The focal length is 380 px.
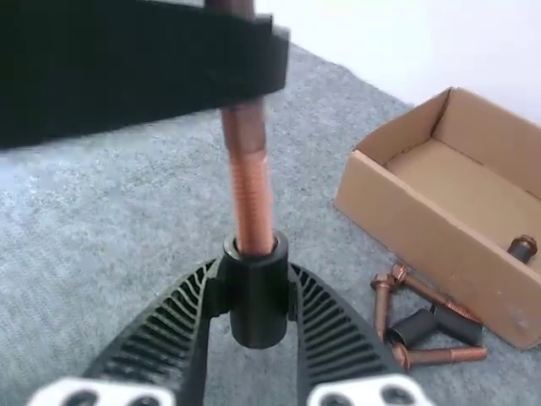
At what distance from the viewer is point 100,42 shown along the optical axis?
0.077m

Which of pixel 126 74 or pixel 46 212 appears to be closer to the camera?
pixel 126 74

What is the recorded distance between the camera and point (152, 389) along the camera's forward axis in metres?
0.074

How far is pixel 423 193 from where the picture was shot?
1.279ft

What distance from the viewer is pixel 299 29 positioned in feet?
1.889

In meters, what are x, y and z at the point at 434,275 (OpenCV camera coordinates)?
(0.127, 0.059, 0.311)

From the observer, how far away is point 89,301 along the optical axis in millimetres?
275

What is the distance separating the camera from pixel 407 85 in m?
0.503

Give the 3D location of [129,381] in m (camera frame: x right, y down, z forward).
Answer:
(-0.030, 0.036, 0.077)

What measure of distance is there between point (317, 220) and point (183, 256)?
123 mm

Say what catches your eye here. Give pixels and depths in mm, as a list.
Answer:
- black sleeve (254, 292): 119 mm

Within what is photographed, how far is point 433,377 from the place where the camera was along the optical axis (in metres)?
0.267

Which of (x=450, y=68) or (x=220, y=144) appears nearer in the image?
(x=220, y=144)

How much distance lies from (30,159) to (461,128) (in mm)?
447

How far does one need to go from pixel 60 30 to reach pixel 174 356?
0.071 m

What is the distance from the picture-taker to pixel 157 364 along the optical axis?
83 millimetres

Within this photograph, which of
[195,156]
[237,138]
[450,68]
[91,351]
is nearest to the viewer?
[237,138]

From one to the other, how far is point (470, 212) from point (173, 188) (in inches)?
11.42
